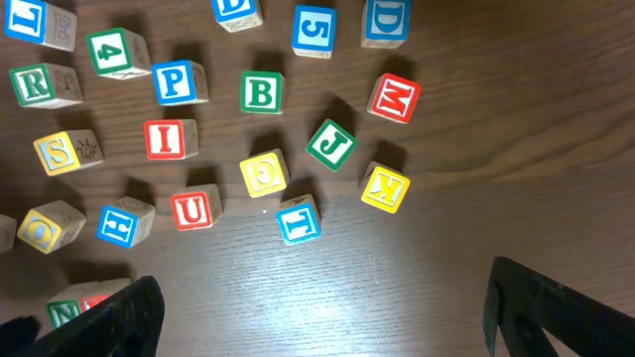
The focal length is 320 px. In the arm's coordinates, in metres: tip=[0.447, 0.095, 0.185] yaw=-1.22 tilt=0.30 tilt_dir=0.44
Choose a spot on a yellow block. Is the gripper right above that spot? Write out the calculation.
Yellow block: at (389, 183)
Where the gripper would land: (321, 187)
Error right in the picture ≈ 0.053 m
Error up in the picture ≈ 0.009 m
Picture right, in the arm's axes = (cos(yaw), sin(yaw)) = (cos(-1.22), sin(-1.22)) = (0.344, -0.939)
Picture up, in the arm's axes = (-sin(yaw), cos(yaw)) = (0.939, 0.344)
Move = error right · picture right + error up · picture up = 0.053 · (0.344, -0.939) + 0.009 · (0.939, 0.344) = (0.027, -0.047) m
New position = tip + move = (0.447, 0.095) + (0.027, -0.047) = (0.474, 0.048) m
Length of the move = √(0.027² + (-0.047)²) = 0.054 m
Lined up (within 0.02 m)? 0.054 ≥ 0.02, so no
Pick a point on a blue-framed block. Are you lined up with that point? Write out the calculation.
Blue-framed block: at (303, 26)
Where the gripper would land: (321, 187)
Error right in the picture ≈ -0.015 m
Error up in the picture ≈ 0.126 m
Picture right, in the arm's axes = (cos(yaw), sin(yaw)) = (cos(-1.22), sin(-1.22)) = (0.344, -0.939)
Picture up, in the arm's axes = (-sin(yaw), cos(yaw)) = (0.939, 0.344)
Move = error right · picture right + error up · picture up = -0.015 · (0.344, -0.939) + 0.126 · (0.939, 0.344) = (0.113, 0.057) m
New position = tip + move = (0.447, 0.095) + (0.113, 0.057) = (0.560, 0.152) m
Length of the move = √(0.113² + 0.057²) = 0.127 m
Lined up (within 0.02 m)? 0.127 ≥ 0.02, so no
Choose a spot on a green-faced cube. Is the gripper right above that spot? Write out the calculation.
Green-faced cube: at (117, 49)
Where the gripper would land: (321, 187)
Error right in the picture ≈ -0.154 m
Error up in the picture ≈ 0.109 m
Picture right, in the arm's axes = (cos(yaw), sin(yaw)) = (cos(-1.22), sin(-1.22)) = (0.344, -0.939)
Picture up, in the arm's axes = (-sin(yaw), cos(yaw)) = (0.939, 0.344)
Move = error right · picture right + error up · picture up = -0.154 · (0.344, -0.939) + 0.109 · (0.939, 0.344) = (0.049, 0.182) m
New position = tip + move = (0.447, 0.095) + (0.049, 0.182) = (0.496, 0.277) m
Length of the move = √(0.049² + 0.182²) = 0.188 m
Lined up (within 0.02 m)? 0.188 ≥ 0.02, so no
